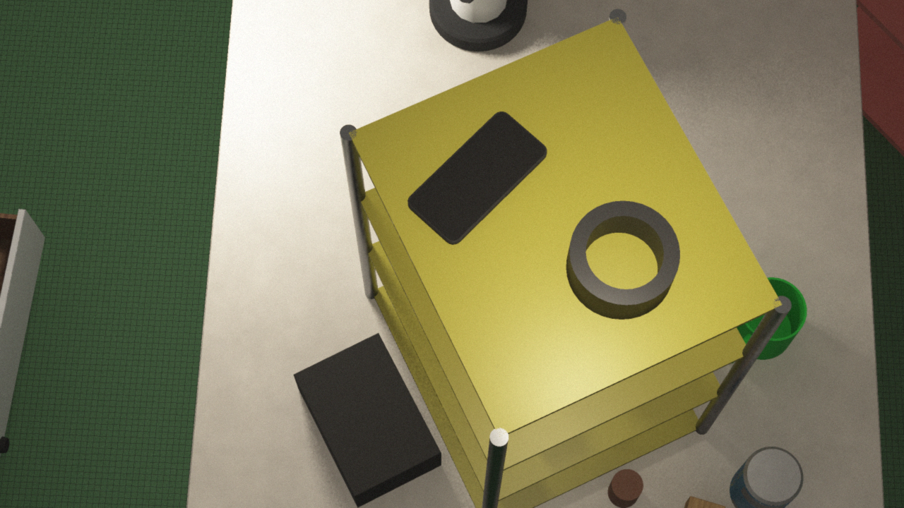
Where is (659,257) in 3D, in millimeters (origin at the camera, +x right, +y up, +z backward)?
(206, -4, -1582)

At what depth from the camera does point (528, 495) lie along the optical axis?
80.97 inches

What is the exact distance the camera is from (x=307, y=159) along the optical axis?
7.281 feet

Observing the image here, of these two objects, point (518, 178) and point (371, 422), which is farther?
point (371, 422)

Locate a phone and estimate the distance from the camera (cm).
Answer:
[477, 178], 162.5 cm

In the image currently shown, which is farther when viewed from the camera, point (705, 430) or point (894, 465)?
point (894, 465)

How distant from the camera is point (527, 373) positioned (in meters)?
1.565

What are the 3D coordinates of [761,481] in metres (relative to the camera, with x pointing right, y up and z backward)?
(0.380, -0.280, -1.959)

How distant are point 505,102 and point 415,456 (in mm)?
545

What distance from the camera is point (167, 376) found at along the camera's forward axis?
112.59 inches

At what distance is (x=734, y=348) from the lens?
69.17 inches

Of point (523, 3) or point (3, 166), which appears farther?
point (3, 166)

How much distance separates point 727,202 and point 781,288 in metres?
0.167

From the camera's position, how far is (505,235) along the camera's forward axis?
5.291 feet

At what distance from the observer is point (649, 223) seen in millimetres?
1566

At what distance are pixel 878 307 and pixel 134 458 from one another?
1364mm

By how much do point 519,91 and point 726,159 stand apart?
0.638 meters

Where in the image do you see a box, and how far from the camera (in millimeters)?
(368,420), 2019 millimeters

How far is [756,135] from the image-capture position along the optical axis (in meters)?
2.234
